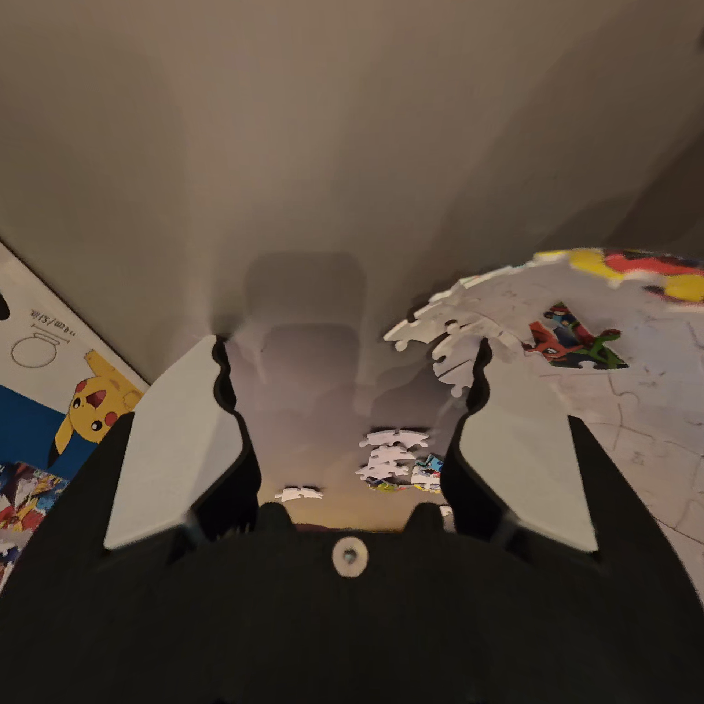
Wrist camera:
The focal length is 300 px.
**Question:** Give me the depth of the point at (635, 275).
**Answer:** 7.4 centimeters

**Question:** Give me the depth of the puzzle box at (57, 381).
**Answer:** 11.4 centimeters

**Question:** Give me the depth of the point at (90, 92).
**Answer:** 7.5 centimeters

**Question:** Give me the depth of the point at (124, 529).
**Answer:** 5.6 centimeters

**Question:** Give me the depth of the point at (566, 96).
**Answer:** 7.6 centimeters

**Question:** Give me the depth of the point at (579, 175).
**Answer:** 8.9 centimeters

